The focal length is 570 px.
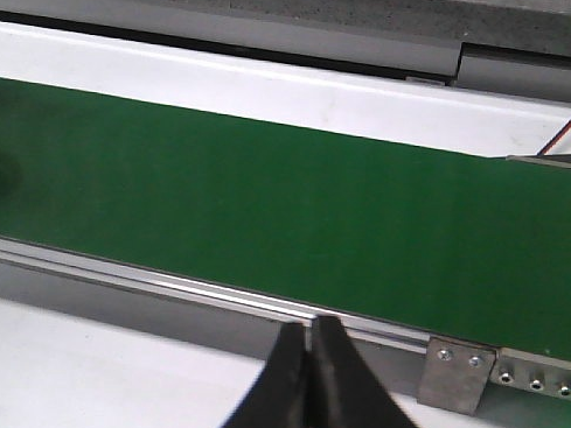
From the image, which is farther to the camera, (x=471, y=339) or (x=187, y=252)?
(x=187, y=252)

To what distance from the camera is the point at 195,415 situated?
0.34 meters

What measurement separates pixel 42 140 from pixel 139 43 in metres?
0.26

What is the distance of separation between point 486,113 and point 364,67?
13.2cm

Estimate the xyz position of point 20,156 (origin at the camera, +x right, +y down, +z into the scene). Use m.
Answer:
(-0.179, -0.039, 0.399)

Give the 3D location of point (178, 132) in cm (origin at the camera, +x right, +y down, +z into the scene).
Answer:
(-7.6, -5.8, 41.2)

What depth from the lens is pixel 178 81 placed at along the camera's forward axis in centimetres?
58.4

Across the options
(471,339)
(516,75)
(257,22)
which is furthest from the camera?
(257,22)

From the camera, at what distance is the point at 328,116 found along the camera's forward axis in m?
0.54

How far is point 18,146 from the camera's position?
0.41 m

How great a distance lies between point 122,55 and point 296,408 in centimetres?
59.7

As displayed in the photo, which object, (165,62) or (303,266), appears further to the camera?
(165,62)

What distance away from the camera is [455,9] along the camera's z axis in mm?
495

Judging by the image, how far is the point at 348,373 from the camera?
0.09m

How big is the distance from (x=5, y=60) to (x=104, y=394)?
421mm

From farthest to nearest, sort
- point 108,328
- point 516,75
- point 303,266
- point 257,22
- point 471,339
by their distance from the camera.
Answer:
point 257,22
point 516,75
point 108,328
point 303,266
point 471,339

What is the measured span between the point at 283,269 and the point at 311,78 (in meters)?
0.31

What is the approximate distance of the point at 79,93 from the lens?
447 mm

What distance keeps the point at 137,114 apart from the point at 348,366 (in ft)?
1.21

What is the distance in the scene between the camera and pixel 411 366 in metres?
0.32

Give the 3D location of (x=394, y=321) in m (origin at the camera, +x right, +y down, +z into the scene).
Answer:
(0.057, 0.057, 0.302)

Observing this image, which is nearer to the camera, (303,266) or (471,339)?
(471,339)

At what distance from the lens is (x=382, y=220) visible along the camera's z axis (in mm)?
350
